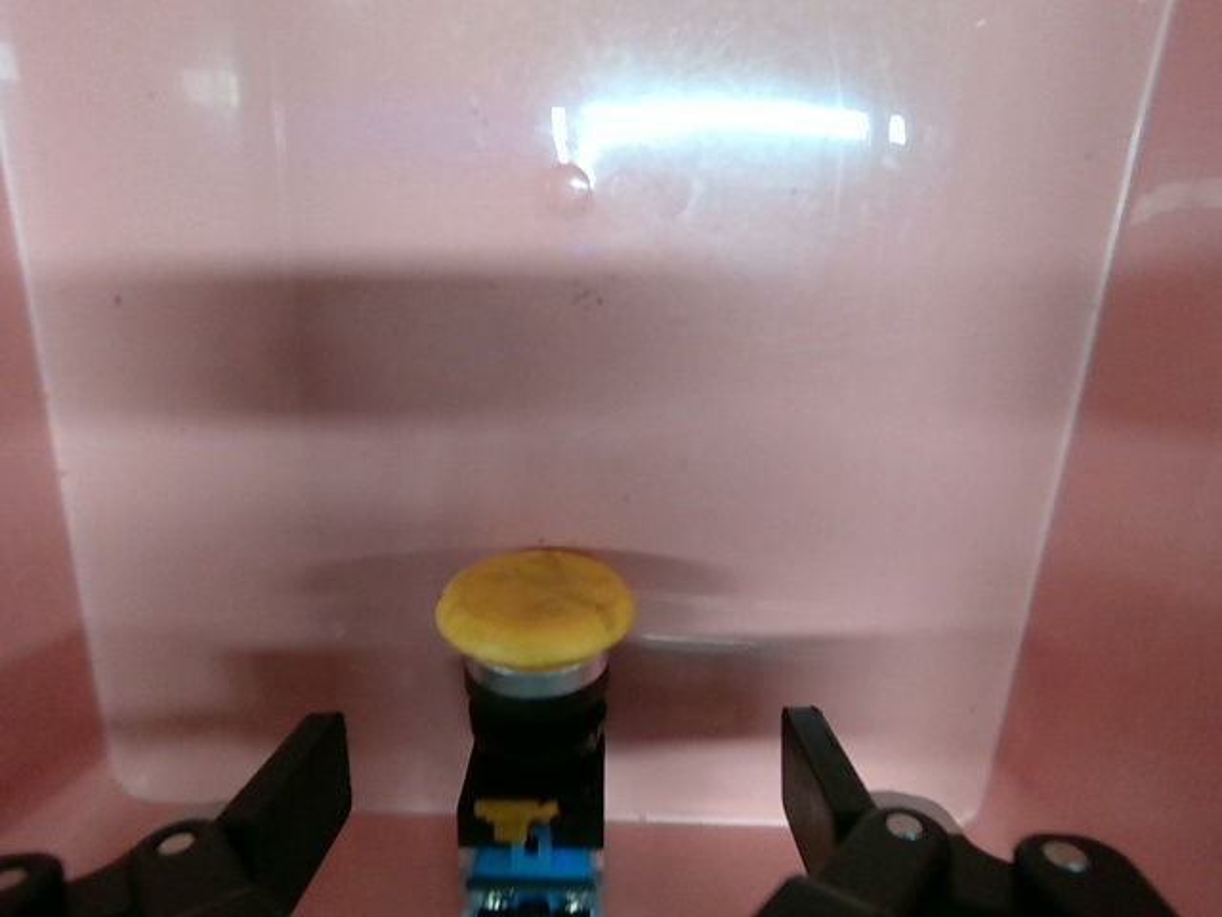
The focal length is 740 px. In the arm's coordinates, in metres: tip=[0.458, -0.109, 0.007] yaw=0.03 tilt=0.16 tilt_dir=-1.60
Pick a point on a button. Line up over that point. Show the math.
Button: pixel (533, 736)
Spot straight below the gripper: (566, 730)
Gap right in the picture ≈ -0.005 m
Gap up in the picture ≈ 0.013 m
Picture right, in the arm's axes = (cos(yaw), sin(yaw)) = (cos(0.03), sin(0.03)) = (1.000, 0.030)
Picture up, in the arm's axes = (-sin(yaw), cos(yaw)) = (-0.030, 1.000)
Move = gap right × picture right + gap up × picture up = -0.005 × (1.000, 0.030) + 0.013 × (-0.030, 1.000) = (-0.005, 0.013) m
Target = tip + move = (0.458, -0.109) + (-0.005, 0.013) = (0.453, -0.096) m
Distance to move = √((-0.005)² + 0.013²) = 0.014 m
Lined up before the move (within 0.02 m)? 0.014 < 0.02, so yes
